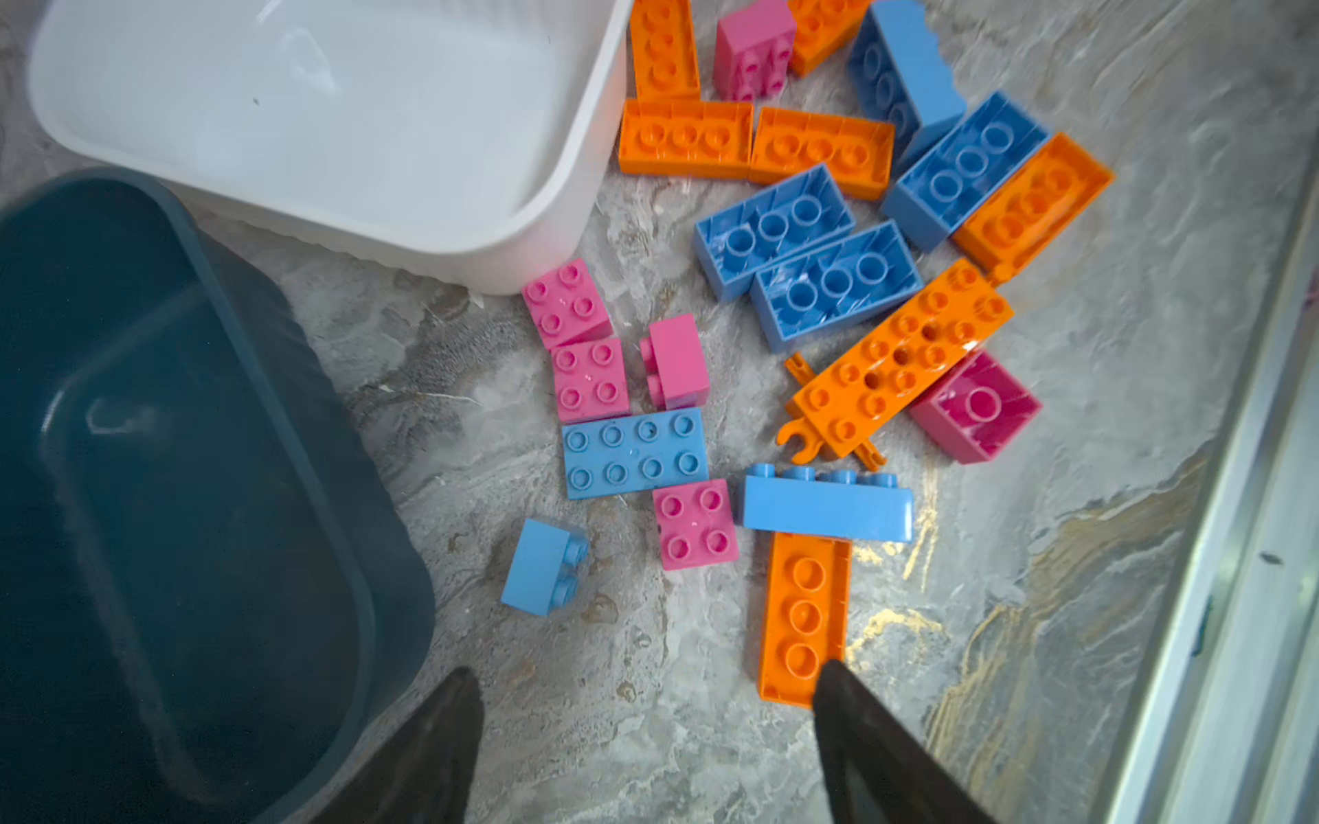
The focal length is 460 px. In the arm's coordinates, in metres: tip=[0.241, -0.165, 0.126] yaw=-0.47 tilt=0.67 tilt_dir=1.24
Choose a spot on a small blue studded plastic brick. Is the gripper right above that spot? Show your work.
Small blue studded plastic brick: at (639, 453)
Spot straight below the gripper: (667, 602)
Offset right in the picture ≈ -0.011 m
Offset up in the picture ≈ 0.062 m
Picture right, in the arm's axes = (cos(yaw), sin(yaw)) = (cos(-0.47), sin(-0.47)) = (0.892, -0.453)
Picture up, in the arm's axes = (-sin(yaw), cos(yaw)) = (0.453, 0.892)
Move = offset right × picture right + offset up × picture up = -0.011 × (0.892, -0.453) + 0.062 × (0.453, 0.892) = (0.018, 0.060) m
New position = tip + move = (0.241, -0.165) + (0.018, 0.060) = (0.259, -0.105) m
Distance to move = √(0.018² + 0.060²) = 0.063 m
Lined up (within 0.02 m)? 0.063 ≥ 0.02, so no
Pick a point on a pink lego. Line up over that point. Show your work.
Pink lego: at (977, 407)
Spot straight below the gripper: (667, 602)
Offset right in the picture ≈ 0.134 m
Offset up in the picture ≈ 0.077 m
Picture right, in the arm's axes = (cos(yaw), sin(yaw)) = (cos(-0.47), sin(-0.47)) = (0.892, -0.453)
Picture up, in the arm's axes = (-sin(yaw), cos(yaw)) = (0.453, 0.892)
Move = offset right × picture right + offset up × picture up = 0.134 × (0.892, -0.453) + 0.077 × (0.453, 0.892) = (0.154, 0.008) m
New position = tip + move = (0.241, -0.165) + (0.154, 0.008) = (0.395, -0.157) m
Distance to move = √(0.154² + 0.008²) = 0.154 m
Lined up to begin with (within 0.02 m)? 0.154 ≥ 0.02, so no
